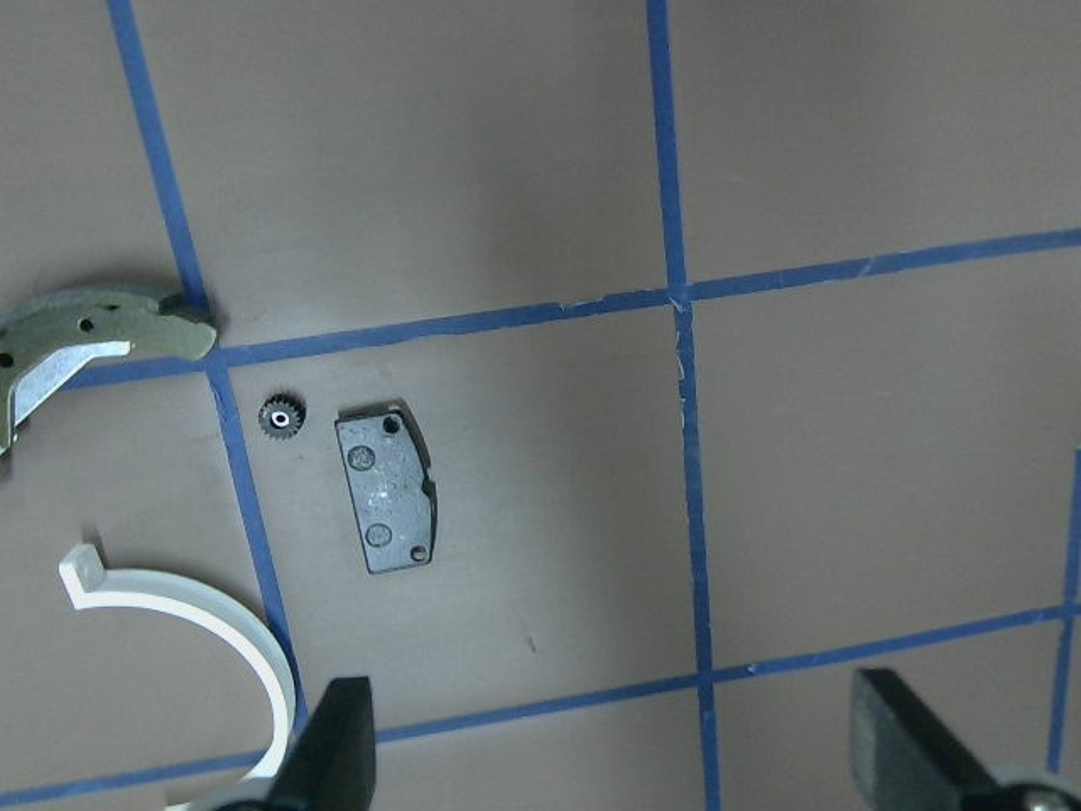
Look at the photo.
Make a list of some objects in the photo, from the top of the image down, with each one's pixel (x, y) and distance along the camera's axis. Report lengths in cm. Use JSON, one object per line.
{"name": "gray curved metal part", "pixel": [44, 342], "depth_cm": 36.4}
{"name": "small black gear", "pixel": [282, 416], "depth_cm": 40.1}
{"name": "gray curved metal part", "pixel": [385, 458], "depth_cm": 41.0}
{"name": "white curved plastic part", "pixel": [86, 582], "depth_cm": 39.7}

